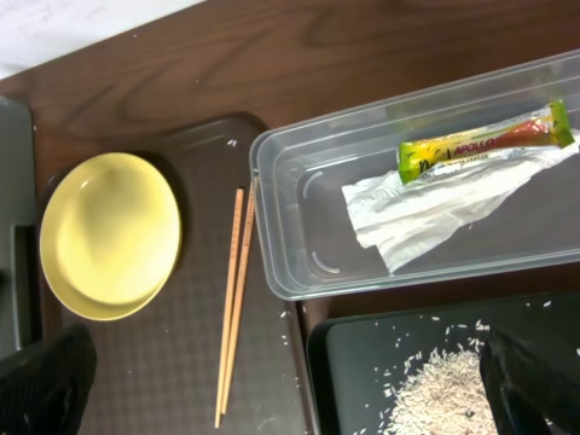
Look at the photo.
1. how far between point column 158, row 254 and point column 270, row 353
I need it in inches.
6.4 inches.
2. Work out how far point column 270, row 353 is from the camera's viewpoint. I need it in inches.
15.1 inches.
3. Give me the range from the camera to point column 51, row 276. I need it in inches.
17.5 inches.
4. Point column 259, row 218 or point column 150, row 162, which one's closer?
Point column 259, row 218.
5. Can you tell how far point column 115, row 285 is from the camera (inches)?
17.3 inches.
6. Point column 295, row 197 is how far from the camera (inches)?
15.5 inches.
